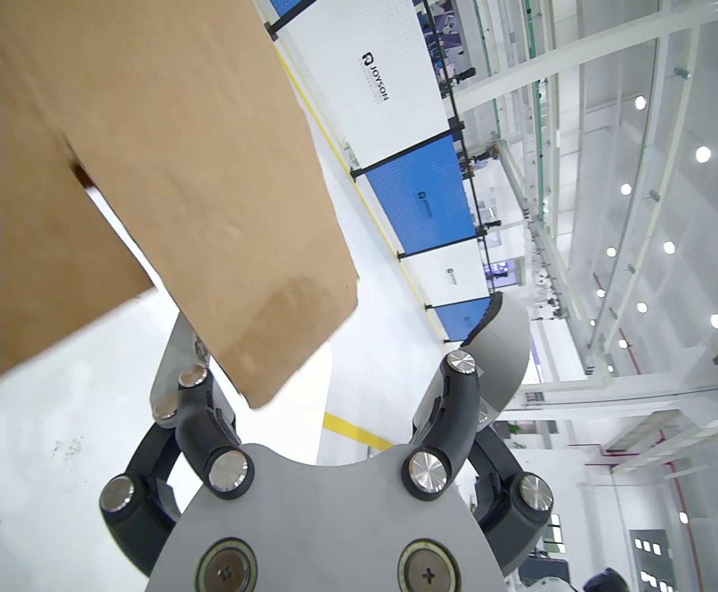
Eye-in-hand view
what is distance of the point at (560, 62) to the camera
Answer in m.
=> 2.33
Say the depth of the point at (593, 389). Answer in m.
=> 4.46
Tell me the distance from the viewpoint to the point at (336, 69). Answer in m.
=> 2.12
From the camera's point of view, how much farther is the point at (563, 302) than the point at (178, 438)? Answer in m.
=> 5.06
Could you estimate how far the point at (567, 214) is from the camera? Answer in m.
=> 4.91
the camera and the point at (419, 180) more than 2m apart? Yes or no?
=> Yes.
Distance between the point at (593, 389) and the point at (336, 69) please
Answer in m.
=> 6.33
